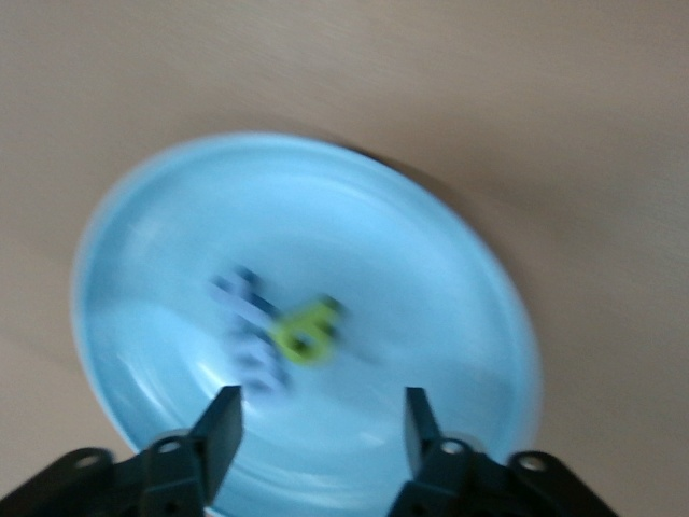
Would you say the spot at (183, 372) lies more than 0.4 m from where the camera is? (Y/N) N.
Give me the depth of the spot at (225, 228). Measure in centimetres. It's roughly 17.7 cm from the lens.
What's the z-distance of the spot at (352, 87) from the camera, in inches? It's 6.1 in away.
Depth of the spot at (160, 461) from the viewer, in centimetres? Around 10.6 cm.
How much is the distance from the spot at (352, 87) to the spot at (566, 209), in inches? Best guess: 3.6 in.
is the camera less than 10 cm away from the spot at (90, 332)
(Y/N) N.
